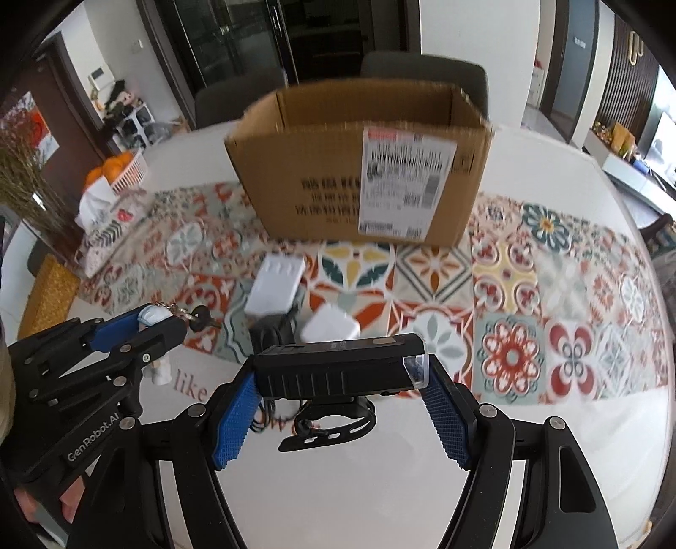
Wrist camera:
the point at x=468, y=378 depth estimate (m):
0.223
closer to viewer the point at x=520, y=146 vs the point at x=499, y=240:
point at x=499, y=240
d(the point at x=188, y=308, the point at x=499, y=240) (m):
0.419
